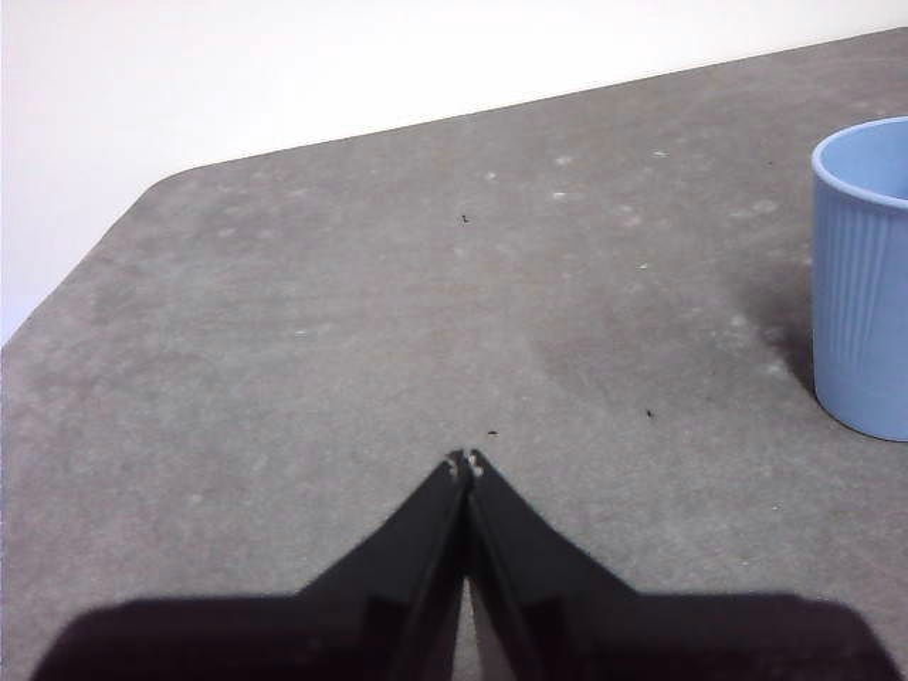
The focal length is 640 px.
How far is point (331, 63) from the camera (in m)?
0.69
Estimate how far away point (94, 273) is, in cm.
54.7
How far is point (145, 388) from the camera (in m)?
0.39
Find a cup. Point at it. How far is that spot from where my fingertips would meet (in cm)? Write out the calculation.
Where the fingertips would meet: at (469, 496), depth: about 12.3 cm
Cup: at (859, 162), depth: about 25.2 cm
Forward = object depth - fingertip depth = 25.2 - 12.3 = 12.9 cm
Right of the fingertips: about 15.3 cm
Down from the fingertips: about -10.0 cm
Distance = sqrt(forward^2 + right^2 + down^2) = sqrt(12.9^2 + 15.3^2 + (-10.0)^2) = 22.4 cm
